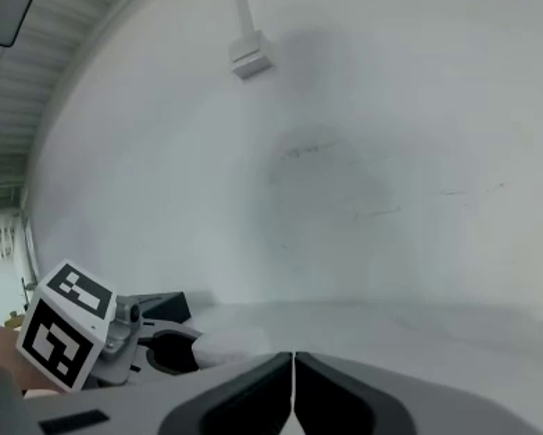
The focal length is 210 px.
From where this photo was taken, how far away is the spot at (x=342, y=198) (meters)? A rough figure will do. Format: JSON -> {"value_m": 0.39}
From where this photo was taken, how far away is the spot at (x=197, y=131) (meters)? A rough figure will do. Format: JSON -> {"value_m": 0.53}
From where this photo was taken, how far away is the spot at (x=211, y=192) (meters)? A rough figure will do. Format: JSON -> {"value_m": 0.52}
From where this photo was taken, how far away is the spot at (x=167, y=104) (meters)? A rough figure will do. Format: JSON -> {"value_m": 0.58}
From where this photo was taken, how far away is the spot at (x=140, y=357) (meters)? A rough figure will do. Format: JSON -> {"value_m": 0.14}
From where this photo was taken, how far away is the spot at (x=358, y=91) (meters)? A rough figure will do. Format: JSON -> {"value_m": 0.37}
